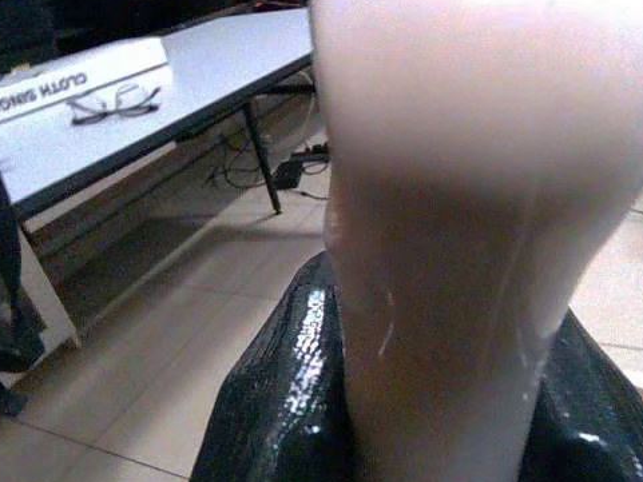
Which is farther out, the point at (114, 67) or the point at (463, 118)? the point at (114, 67)
distance from camera to the point at (126, 90)? 93.2 cm
Quick one: the point at (314, 311) or the point at (157, 102), which is farther out from the camera? the point at (157, 102)
Straight-line distance, the point at (126, 90) to the point at (314, 311)? 96.0 cm
